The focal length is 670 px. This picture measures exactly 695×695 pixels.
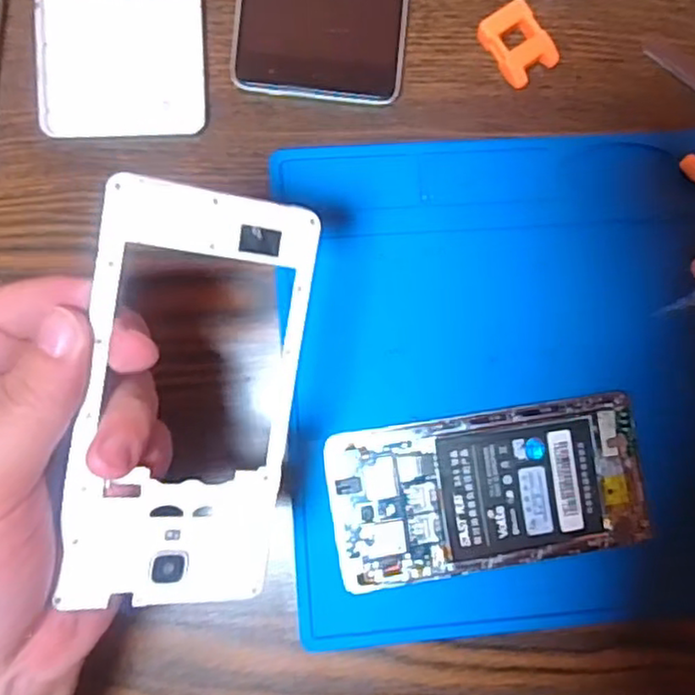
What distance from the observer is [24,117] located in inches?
12.51

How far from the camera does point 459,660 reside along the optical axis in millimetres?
312

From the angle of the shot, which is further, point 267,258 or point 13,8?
point 13,8

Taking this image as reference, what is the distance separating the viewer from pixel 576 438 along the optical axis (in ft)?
0.987

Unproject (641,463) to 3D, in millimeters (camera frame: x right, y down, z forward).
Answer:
(139, 55, 302)

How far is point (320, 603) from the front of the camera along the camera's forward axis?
0.311 m

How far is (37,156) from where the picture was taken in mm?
317

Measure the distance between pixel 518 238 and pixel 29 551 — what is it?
22.4cm

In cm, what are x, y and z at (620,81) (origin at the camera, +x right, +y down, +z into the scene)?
(13.2, -12.9, 30.2)

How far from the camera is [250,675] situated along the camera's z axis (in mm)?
320

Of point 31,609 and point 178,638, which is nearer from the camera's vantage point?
point 31,609

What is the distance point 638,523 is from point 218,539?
0.188 metres

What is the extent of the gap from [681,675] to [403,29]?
0.331 metres

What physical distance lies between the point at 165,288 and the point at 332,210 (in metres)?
0.082

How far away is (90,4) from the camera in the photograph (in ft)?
1.033

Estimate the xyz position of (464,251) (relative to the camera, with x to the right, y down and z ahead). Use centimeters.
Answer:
(5.6, -4.5, 30.7)

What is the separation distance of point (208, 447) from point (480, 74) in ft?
0.713

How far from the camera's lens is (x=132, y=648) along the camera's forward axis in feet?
1.056

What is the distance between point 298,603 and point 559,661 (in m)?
0.126

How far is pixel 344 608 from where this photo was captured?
1.019ft

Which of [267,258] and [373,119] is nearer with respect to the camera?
[267,258]
